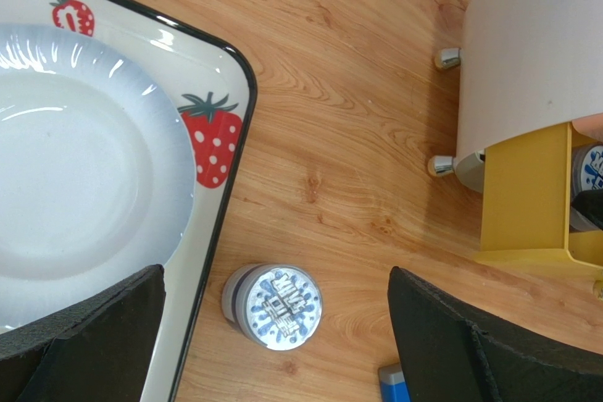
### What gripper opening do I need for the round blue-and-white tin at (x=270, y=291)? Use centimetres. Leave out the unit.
8.0

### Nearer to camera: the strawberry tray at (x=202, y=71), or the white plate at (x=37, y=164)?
white plate

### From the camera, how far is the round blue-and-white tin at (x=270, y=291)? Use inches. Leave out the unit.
11.6

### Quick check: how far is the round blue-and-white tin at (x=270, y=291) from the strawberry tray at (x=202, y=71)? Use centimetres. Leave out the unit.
20.5

